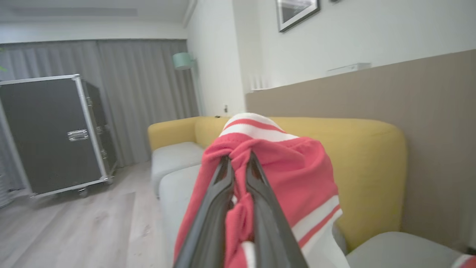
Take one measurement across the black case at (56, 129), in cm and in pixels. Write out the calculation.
True size ≈ 118.8 cm
Endpoints: (51, 76), (63, 191)
Size in pixels = √((63 − 51)² + (191 − 76)²) = 116 px
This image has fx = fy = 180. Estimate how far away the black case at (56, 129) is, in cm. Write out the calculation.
Depth = focal length × true size / size in pixels = 180 × 118.8 / 116 = 184.3 cm
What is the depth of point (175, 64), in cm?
290.3
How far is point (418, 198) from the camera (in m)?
0.715
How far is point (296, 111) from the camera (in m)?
1.253
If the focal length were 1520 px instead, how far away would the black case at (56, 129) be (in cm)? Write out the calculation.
Depth = focal length × true size / size in pixels = 1520 × 118.8 / 116 = 1556.7 cm
